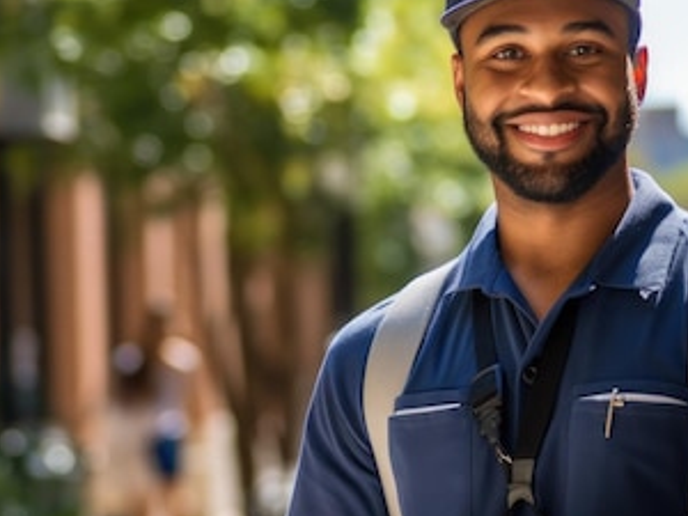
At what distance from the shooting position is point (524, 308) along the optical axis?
4.21 meters

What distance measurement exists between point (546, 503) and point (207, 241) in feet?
126

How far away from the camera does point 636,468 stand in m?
4.00

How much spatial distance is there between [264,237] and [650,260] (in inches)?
687

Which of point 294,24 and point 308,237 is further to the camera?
point 308,237

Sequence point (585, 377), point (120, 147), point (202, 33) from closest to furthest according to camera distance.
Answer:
point (585, 377) → point (202, 33) → point (120, 147)

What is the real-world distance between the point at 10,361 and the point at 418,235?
57.7 feet

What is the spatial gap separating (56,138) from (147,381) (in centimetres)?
492

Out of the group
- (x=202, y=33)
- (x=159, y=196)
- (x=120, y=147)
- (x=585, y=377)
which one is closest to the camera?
(x=585, y=377)

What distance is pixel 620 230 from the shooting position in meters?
4.21

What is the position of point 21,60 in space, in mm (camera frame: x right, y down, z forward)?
(-1385, -848, 15488)

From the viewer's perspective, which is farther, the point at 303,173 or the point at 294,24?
the point at 303,173

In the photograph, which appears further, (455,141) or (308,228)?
(455,141)

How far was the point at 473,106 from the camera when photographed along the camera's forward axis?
4228 mm

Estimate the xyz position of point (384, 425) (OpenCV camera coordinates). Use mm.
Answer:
(47, 198, 4255)

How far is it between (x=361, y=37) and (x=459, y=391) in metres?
15.5

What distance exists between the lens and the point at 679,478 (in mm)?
4021

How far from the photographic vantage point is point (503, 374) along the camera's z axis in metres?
4.14

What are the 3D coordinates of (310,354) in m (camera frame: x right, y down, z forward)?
(-0.49, 1.41, 52.73)

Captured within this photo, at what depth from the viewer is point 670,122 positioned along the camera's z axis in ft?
42.8

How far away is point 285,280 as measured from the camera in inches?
936

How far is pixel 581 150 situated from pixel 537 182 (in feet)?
0.23

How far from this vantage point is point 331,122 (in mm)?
21068
